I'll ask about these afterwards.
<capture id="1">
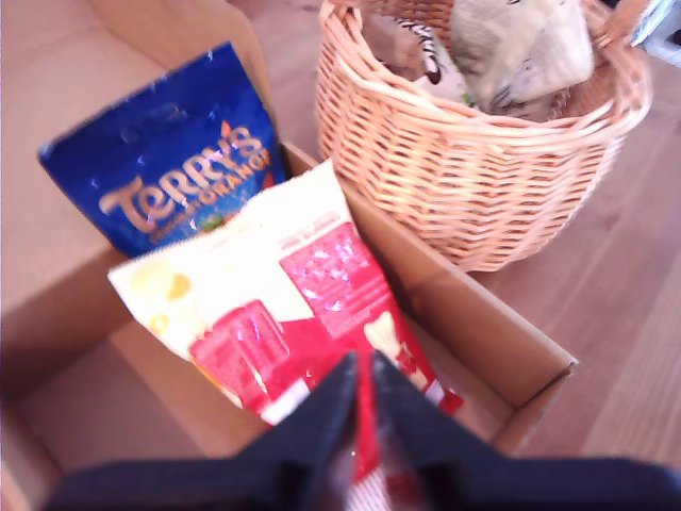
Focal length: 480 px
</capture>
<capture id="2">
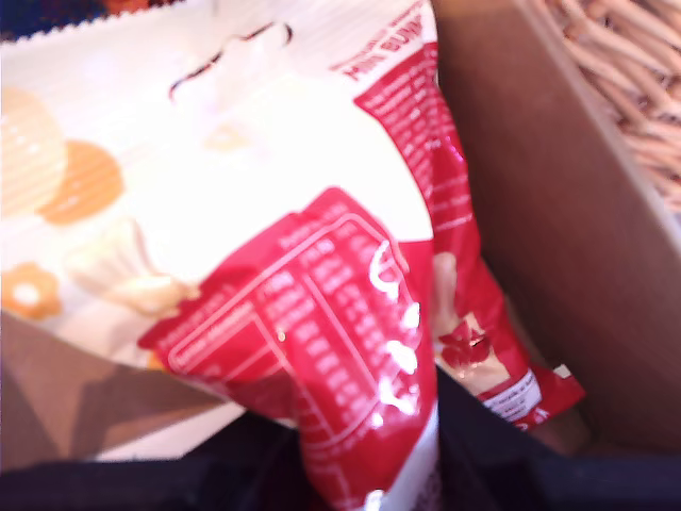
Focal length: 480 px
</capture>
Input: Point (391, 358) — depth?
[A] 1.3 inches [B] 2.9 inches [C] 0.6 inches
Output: [B] 2.9 inches
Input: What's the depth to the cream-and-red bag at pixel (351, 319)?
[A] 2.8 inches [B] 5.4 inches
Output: [A] 2.8 inches
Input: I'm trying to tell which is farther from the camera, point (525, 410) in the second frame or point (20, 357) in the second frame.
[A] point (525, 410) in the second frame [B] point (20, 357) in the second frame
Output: [A] point (525, 410) in the second frame
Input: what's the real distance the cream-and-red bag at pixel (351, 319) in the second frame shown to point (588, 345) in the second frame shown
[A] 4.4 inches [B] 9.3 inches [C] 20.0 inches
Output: [A] 4.4 inches
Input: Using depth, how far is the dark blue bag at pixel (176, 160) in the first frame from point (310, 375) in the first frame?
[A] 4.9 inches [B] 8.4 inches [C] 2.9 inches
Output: [A] 4.9 inches
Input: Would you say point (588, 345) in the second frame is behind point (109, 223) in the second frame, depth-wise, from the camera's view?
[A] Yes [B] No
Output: [A] Yes
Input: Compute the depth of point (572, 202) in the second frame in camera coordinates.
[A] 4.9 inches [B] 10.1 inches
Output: [A] 4.9 inches
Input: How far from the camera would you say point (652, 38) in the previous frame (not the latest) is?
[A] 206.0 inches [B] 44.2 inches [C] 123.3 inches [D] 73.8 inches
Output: [D] 73.8 inches
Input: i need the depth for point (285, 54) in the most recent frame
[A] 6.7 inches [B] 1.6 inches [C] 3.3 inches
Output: [C] 3.3 inches
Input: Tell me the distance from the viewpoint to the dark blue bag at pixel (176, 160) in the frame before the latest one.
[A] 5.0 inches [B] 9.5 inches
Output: [B] 9.5 inches
